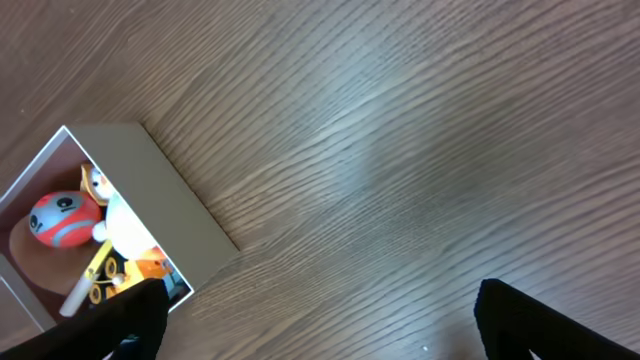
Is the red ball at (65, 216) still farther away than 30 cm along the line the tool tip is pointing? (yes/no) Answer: No
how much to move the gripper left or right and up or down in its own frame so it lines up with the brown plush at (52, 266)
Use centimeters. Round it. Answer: To center the brown plush at (52, 266) on the tool axis, the gripper moves 28 cm to the left and 16 cm down.
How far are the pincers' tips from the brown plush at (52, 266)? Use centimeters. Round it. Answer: 38 cm, roughly.
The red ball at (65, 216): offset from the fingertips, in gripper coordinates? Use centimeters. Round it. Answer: The hand-frame displacement from the fingertips to the red ball at (65, 216) is 25 cm to the left, 10 cm down and 20 cm forward.
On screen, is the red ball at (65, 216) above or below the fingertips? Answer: The red ball at (65, 216) appears above the fingertips in the picture.
